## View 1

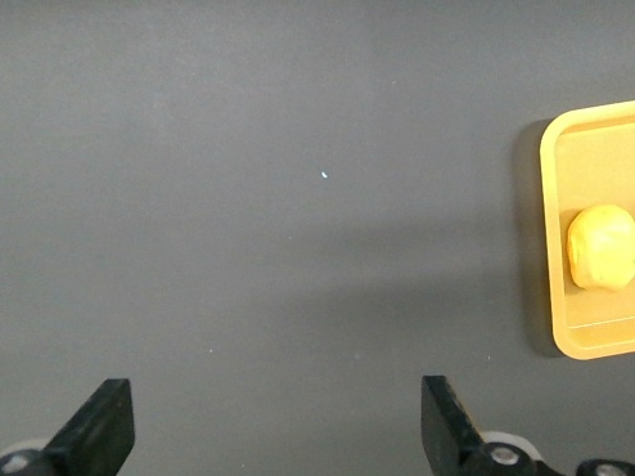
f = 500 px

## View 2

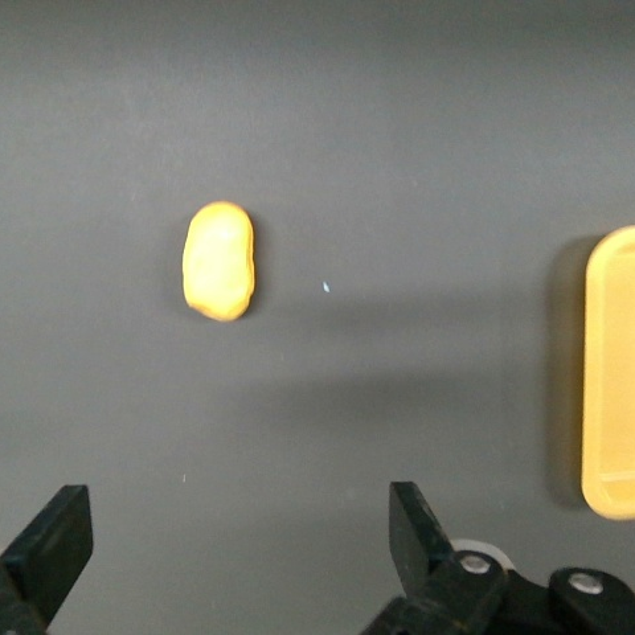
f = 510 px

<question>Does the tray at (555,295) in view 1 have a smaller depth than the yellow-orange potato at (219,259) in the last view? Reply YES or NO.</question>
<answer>NO</answer>
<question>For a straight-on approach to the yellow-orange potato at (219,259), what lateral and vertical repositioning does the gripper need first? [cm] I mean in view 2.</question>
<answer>left 3.3, up 9.0</answer>
